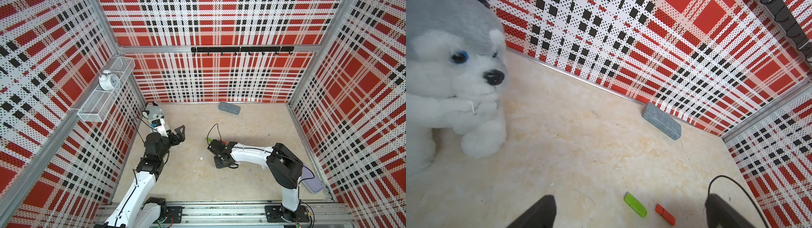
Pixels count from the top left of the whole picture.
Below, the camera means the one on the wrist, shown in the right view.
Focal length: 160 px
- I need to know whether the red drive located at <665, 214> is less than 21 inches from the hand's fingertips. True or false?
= true
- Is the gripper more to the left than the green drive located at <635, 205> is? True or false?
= true
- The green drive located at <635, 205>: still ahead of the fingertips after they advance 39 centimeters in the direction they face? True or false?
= false
